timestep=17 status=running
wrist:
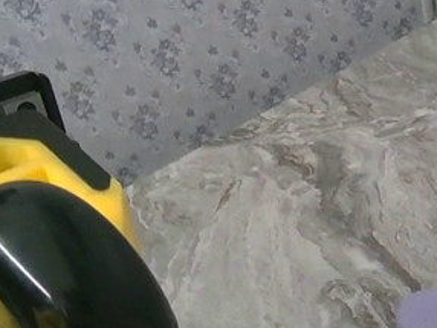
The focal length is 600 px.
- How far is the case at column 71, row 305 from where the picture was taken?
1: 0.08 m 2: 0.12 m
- 1
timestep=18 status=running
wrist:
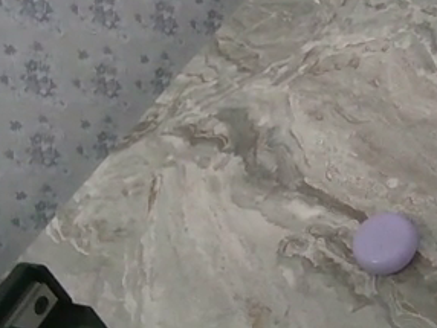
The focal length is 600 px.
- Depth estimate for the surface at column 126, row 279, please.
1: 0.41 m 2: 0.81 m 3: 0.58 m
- 3
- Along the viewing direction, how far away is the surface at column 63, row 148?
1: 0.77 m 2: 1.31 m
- 1
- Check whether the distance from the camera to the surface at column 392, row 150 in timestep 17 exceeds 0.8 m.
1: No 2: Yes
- 1
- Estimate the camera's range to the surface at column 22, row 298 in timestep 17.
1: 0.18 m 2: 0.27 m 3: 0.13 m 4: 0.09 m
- 4
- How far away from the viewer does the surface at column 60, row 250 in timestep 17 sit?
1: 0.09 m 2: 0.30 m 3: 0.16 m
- 1
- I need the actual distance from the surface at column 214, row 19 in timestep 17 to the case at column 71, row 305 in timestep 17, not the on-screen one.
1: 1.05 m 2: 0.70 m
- 2
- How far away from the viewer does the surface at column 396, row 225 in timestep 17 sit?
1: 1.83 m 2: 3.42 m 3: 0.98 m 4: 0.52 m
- 4
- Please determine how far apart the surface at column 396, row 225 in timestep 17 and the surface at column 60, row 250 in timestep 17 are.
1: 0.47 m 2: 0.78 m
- 1
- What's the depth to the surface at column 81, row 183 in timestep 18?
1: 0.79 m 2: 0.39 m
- 1
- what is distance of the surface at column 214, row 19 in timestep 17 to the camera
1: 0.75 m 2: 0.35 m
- 1
